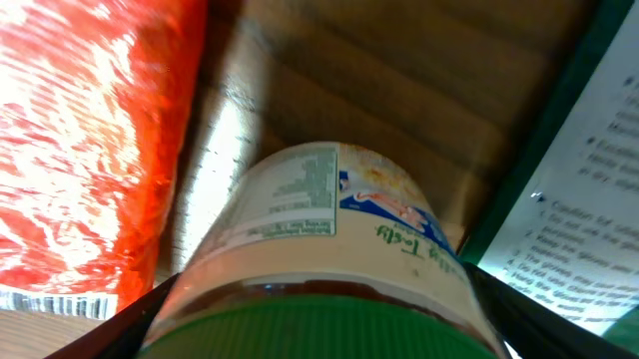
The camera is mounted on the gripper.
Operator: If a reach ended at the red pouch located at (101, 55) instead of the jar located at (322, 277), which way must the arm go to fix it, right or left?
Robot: right
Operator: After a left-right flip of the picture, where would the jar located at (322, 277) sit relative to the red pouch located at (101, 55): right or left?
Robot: left
